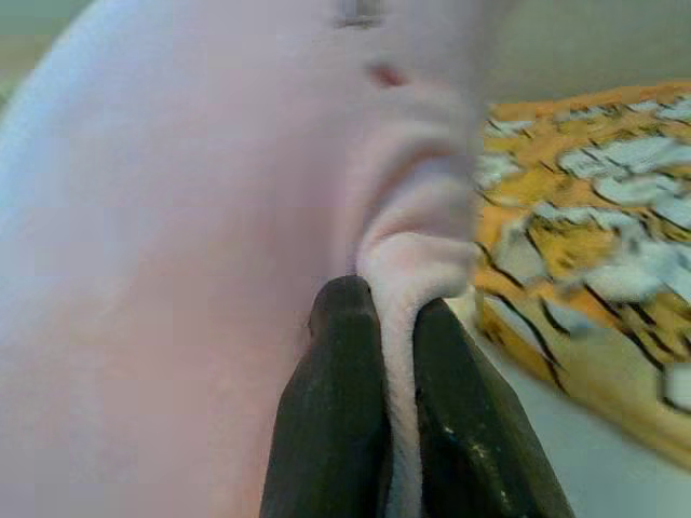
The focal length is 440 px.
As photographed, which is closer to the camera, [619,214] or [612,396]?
[612,396]

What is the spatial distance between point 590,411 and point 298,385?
0.308 metres

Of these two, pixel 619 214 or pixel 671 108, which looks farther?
pixel 671 108

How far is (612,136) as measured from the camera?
74.2 centimetres

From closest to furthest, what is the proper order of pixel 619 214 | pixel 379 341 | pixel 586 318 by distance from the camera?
pixel 379 341
pixel 586 318
pixel 619 214

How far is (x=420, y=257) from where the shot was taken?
0.085m

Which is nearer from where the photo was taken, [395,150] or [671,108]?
[395,150]

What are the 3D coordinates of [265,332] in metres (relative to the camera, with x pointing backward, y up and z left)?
(-0.095, -0.016, 0.017)

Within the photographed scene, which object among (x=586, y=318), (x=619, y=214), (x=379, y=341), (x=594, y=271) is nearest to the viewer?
(x=379, y=341)

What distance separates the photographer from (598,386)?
29.5 centimetres

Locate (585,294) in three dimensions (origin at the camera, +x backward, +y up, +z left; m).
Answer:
(-0.383, -0.032, -0.211)

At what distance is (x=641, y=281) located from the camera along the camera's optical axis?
1.236ft

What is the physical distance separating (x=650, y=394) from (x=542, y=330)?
0.281 feet

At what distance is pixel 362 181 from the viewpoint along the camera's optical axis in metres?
0.101

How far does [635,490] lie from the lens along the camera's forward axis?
0.256 m

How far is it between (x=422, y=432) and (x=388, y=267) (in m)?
0.033

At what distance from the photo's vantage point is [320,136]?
0.105 meters

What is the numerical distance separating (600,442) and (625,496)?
0.115ft

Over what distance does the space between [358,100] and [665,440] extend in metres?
0.283

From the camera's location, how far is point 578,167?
663mm

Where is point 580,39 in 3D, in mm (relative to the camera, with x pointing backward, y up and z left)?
(-895, 448, -484)

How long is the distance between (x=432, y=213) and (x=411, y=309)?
0.033m

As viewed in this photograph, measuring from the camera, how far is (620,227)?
48.6cm
